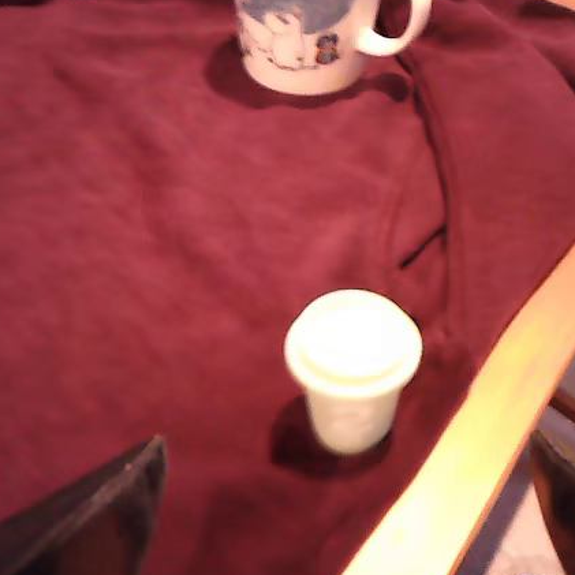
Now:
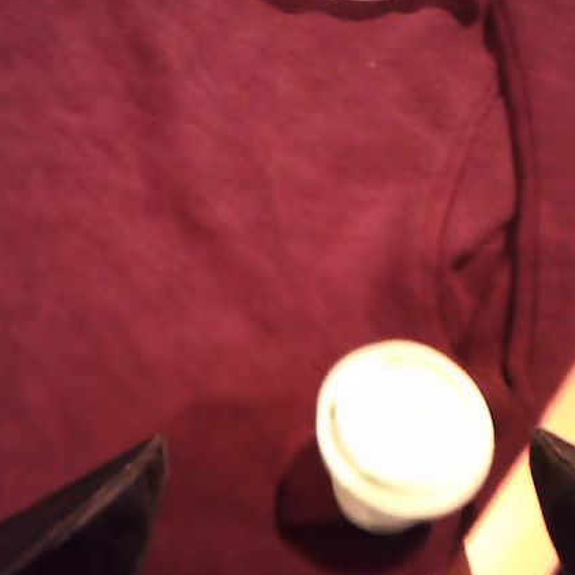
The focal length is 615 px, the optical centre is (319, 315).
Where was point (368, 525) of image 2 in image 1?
[342, 447]
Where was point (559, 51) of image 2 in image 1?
[468, 105]
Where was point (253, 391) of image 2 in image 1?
[246, 367]
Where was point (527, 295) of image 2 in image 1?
[458, 274]
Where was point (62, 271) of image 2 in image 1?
[91, 299]
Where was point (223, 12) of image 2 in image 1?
[206, 114]
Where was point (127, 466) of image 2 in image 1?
on the gripper
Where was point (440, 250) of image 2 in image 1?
[388, 254]
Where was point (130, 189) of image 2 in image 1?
[141, 239]
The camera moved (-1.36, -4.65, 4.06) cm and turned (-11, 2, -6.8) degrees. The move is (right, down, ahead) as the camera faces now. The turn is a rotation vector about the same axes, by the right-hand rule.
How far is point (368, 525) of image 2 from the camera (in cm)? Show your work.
Same point in image 1: (342, 447)
Lens distortion: small
With the camera's turn undone = (342, 447) rotated by (11, -2, 6.8) degrees = (312, 328)
Shift in y = 328 - 525 = -197 px
Pixels from centre = 328 - 315 = 13 px
Depth = (focal length * move down - pixels from centre * move ahead) / shift = (615 * (-4.65) - 13 * 4.06) / (-197) = (-2859.75 - 52.78) / (-197) = -2912.53 / (-197) = 14.8 cm
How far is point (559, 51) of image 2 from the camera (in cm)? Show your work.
Same point in image 1: (468, 105)
Lens distortion: small
With the camera's turn undone = (468, 105) rotated by (11, -2, 6.8) degrees = (490, -15)
Shift in x = 490 - 559 = -69 px
Pixels from centre = 490 - 319 = 171 px
Depth = (focal length * move right - pixels from centre * move ahead) / shift = (615 * (-1.36) - 171 * 4.06) / (-69) = (-836.4 - 694.26) / (-69) = -1530.66 / (-69) = 22.2 cm
